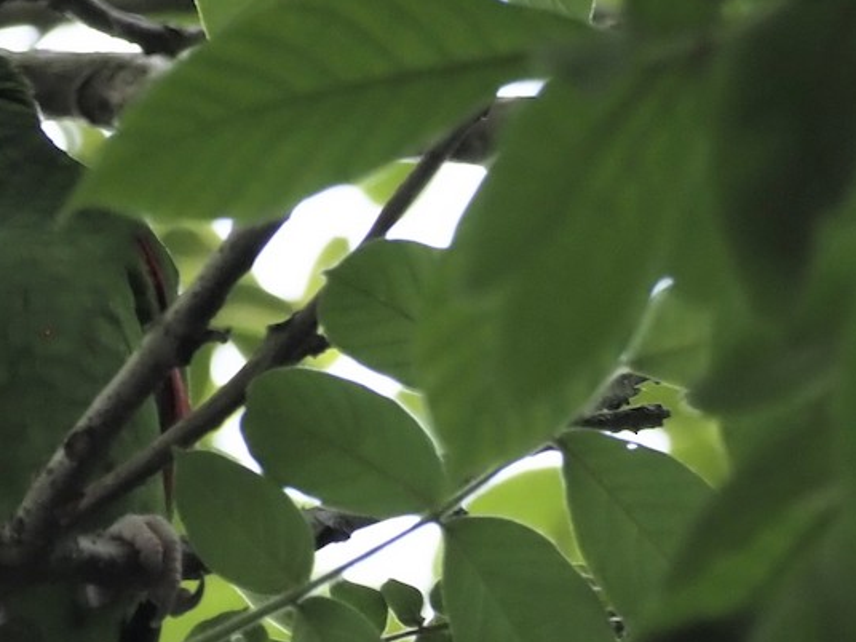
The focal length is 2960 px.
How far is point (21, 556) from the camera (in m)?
0.92
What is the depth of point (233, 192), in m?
0.63
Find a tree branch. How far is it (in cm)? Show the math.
Location: (128, 395)
Edges: (7, 551), (278, 217)
Span in pixels = sqrt((278 - 7)^2 + (551 - 217)^2) = 430 px
Physical span ≈ 12.6 cm
Distance from the camera = focal length * physical span / span in pixels = 2960 * 12.6 / 430 = 86.7 cm
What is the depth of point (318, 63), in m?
0.62
